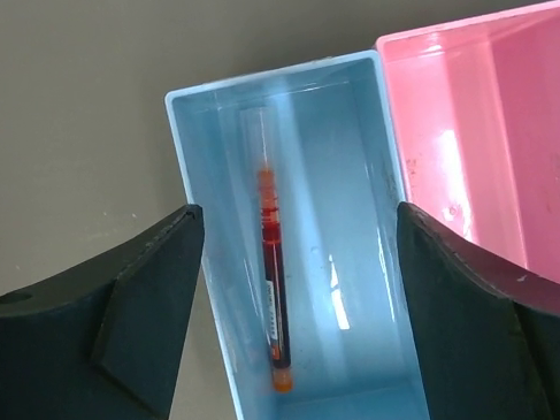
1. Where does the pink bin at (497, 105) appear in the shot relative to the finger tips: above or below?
above
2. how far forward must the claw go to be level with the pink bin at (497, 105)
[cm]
8.1
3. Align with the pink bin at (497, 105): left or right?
right
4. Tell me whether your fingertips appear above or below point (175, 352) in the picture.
above
